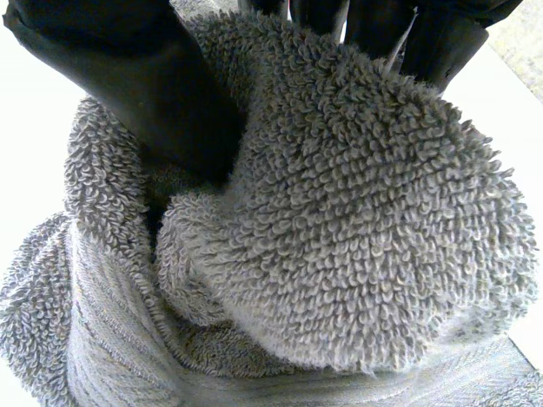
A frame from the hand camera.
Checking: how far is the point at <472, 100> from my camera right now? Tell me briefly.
54.1 centimeters.
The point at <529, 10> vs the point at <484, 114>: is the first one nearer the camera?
No.
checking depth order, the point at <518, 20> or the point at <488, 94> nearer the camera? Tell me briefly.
I'd say the point at <488, 94>.
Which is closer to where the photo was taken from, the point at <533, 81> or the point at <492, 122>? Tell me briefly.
Pretty sure it's the point at <492, 122>.
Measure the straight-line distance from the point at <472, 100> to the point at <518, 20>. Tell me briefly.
About 29.8 centimeters.
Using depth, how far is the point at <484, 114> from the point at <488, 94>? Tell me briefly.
They're about 7.8 centimeters apart.
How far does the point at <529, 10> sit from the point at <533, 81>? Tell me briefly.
Somewhere around 14.4 centimeters.
